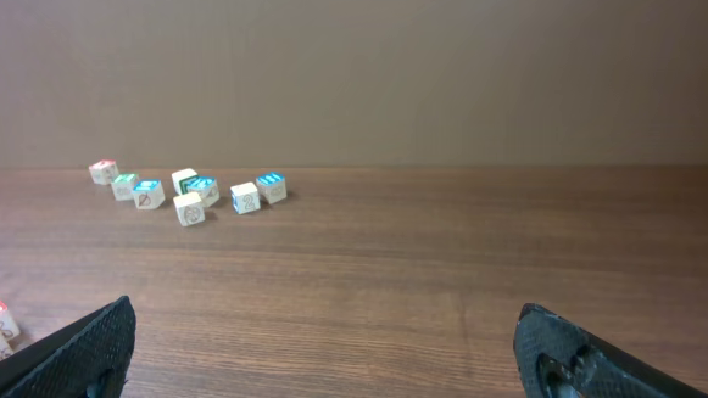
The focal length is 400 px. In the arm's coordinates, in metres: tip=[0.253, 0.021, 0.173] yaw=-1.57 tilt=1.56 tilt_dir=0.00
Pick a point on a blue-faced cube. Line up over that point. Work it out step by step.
Blue-faced cube: pixel (271, 183)
Going straight down, the gripper lands: below the image
Gap right in the image ≈ -0.083 m
Gap up in the image ≈ 0.408 m
Image right, in the arm's axes = (cos(yaw), sin(yaw)) = (cos(-1.57), sin(-1.57)) = (0.001, -1.000)
Image up, in the arm's axes = (-sin(yaw), cos(yaw)) = (1.000, 0.001)
Move = gap right × image right + gap up × image up = -0.083 × (0.001, -1.000) + 0.408 × (1.000, 0.001) = (0.408, 0.083) m
Target = tip + move = (0.253, 0.021) + (0.408, 0.083) = (0.661, 0.104) m
Distance to move = √(0.408² + 0.083²) = 0.416 m
Lined up before the move (within 0.02 m)? 0.416 ≥ 0.02, so no
